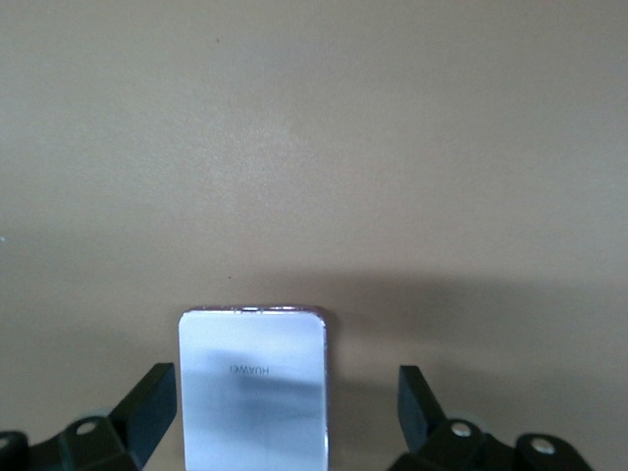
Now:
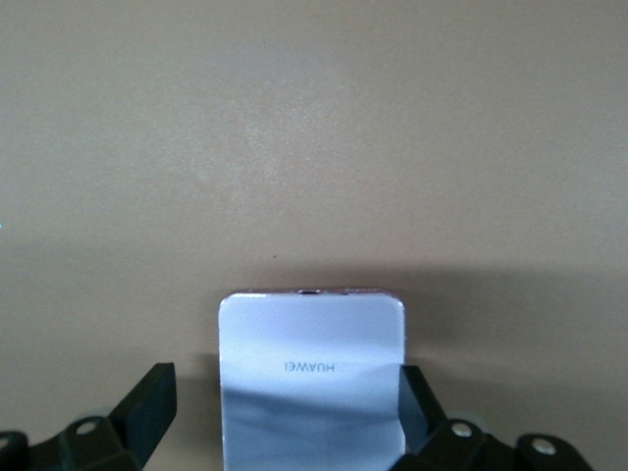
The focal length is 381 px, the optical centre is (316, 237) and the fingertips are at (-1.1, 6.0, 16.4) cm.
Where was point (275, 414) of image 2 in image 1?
[223, 407]
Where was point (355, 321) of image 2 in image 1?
[285, 334]
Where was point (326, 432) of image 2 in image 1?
[263, 422]
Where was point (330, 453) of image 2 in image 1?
[267, 440]
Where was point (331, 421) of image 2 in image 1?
[266, 413]
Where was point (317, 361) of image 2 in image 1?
[255, 365]
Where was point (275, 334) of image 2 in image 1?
[222, 343]
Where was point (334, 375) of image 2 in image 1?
[268, 376]
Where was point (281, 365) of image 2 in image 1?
[227, 368]
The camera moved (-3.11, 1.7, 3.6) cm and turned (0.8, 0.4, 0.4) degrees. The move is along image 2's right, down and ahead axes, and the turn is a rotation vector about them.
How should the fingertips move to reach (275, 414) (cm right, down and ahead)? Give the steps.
Same point in image 1: (223, 407)
Lens distortion: small
Corrected for the turn = (223, 407) rotated by (-0.8, -0.4, -0.4) degrees = (221, 414)
Shift in x = 221 - 275 = -54 px
Pixels from centre = 221 - 316 = -95 px
Depth = (focal length * move right - pixels from centre * move ahead) / shift = (381 * (-3.11) - (-95) * 3.6) / (-54) = (-1184.91 - (-342)) / (-54) = -842.91 / (-54) = 15.6 cm
Right of the camera = (x - centre x) * depth / focal length = (275 - 316) * 15.6 / 381 = -1.7 cm
Down from the camera = (y - centre y) * depth / focal length = (414 - 237) * 15.6 / 381 = 7.2 cm
Offset = (right, down, depth) - fingertips = (-1.7, 7.2, 15.6) - (-1.1, 6.0, 16.4) = (-0.6, 1.2, -0.8) cm
Between the fingers? maybe
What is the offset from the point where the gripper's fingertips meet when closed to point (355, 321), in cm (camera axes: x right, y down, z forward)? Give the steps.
Same point in image 1: (285, 334)
Lens distortion: small
Corrected for the turn = (285, 334) rotated by (-0.8, -0.4, -0.4) degrees = (283, 340)
Shift in x = 283 - 355 = -72 px
Pixels from centre = 283 - 316 = -33 px
Depth = (focal length * move right - pixels from centre * move ahead) / shift = (381 * (-3.11) - (-33) * 3.6) / (-72) = (-1184.91 - (-118.8)) / (-72) = -1066.11 / (-72) = 14.8 cm
Right of the camera = (x - centre x) * depth / focal length = (355 - 316) * 14.8 / 381 = 1.5 cm
Down from the camera = (y - centre y) * depth / focal length = (321 - 237) * 14.8 / 381 = 3.3 cm
Offset = (right, down, depth) - fingertips = (1.5, 3.3, 14.8) - (-1.1, 6.0, 16.4) = (2.6, -2.7, -1.6) cm
Between the fingers? no
